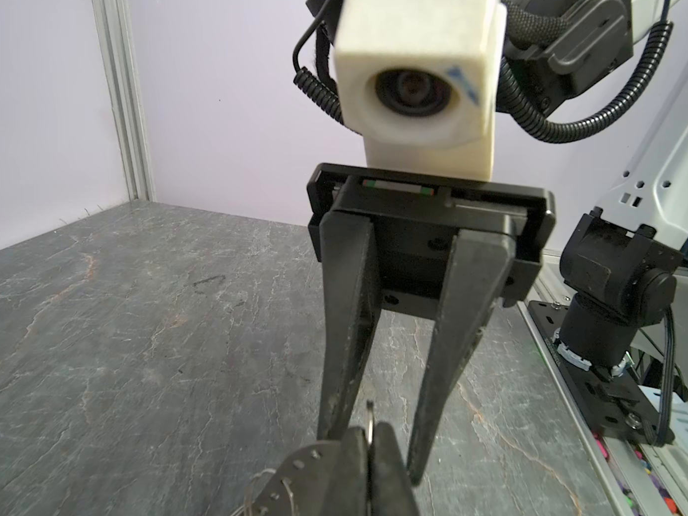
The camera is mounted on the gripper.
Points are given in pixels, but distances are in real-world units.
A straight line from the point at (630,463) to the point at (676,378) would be 164 millimetres long.
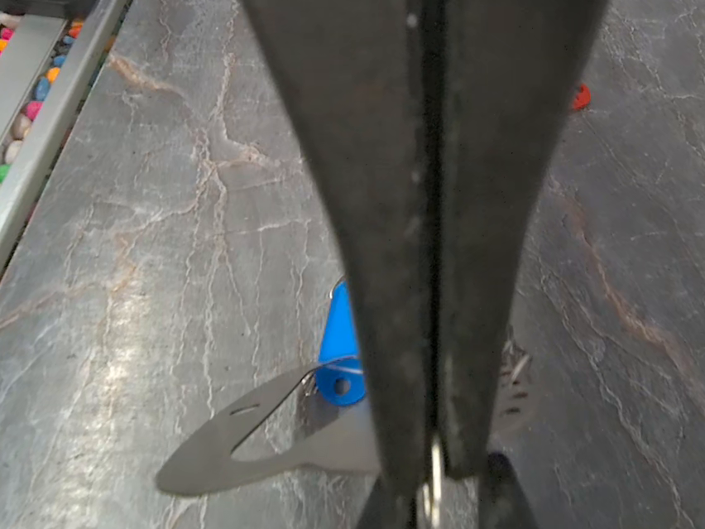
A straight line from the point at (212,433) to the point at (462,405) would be 159 millimetres long.
